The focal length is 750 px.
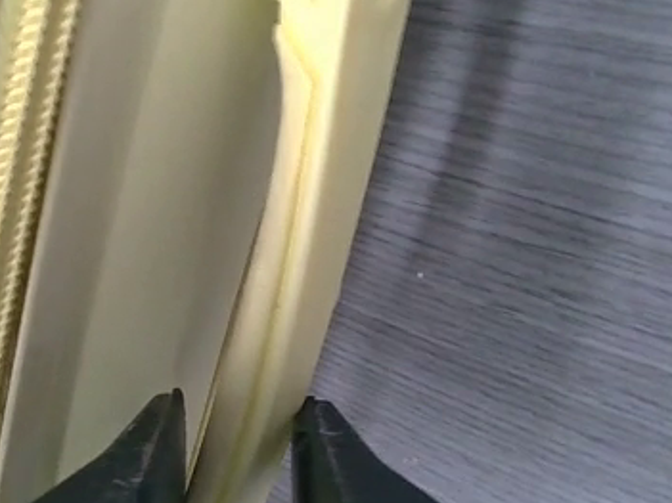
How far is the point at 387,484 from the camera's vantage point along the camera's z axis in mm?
98

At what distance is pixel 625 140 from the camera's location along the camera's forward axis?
0.17m

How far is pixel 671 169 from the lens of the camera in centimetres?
16.3

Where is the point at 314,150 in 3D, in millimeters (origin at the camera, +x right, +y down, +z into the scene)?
(-3, -15, 113)

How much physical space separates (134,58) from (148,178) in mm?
23

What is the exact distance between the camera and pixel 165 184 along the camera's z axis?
0.458 feet

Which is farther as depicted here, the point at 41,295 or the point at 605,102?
the point at 605,102

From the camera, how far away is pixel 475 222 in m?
0.18

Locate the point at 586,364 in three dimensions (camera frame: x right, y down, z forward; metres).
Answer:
(0.056, 0.026, 0.174)

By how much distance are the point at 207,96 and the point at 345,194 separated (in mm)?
35

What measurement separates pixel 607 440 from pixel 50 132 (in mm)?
135

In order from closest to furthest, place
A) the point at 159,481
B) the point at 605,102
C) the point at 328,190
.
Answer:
the point at 159,481 → the point at 328,190 → the point at 605,102

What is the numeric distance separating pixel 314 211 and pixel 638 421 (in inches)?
3.87

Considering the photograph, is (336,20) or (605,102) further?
(605,102)

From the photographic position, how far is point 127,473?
0.319 ft

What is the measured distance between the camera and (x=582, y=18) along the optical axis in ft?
0.55

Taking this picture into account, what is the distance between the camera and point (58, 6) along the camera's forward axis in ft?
0.35

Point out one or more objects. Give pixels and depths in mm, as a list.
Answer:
- handle [345,100]: 113 mm
